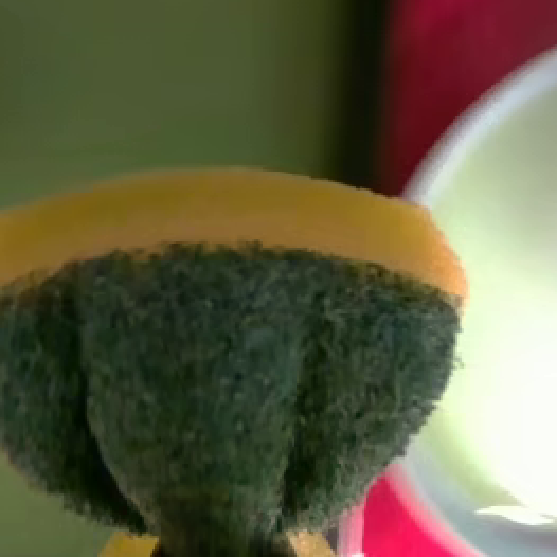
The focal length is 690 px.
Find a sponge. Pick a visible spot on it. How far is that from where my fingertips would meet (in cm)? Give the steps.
Where the fingertips would meet: pixel (223, 547), depth ≈ 9.5 cm
Sponge: pixel (193, 320), depth ≈ 6.6 cm
Ahead = object depth - fingertip depth = 6.6 - 9.5 = -2.9 cm
Right of the fingertips ≈ -0.3 cm
Down from the fingertips ≈ -3.2 cm
Distance = √(ahead² + right² + down²) = √((-2.9)² + (-0.3)² + (-3.2)²) = 4.3 cm
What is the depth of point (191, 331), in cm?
6.6
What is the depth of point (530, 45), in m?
0.21
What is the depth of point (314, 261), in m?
0.07
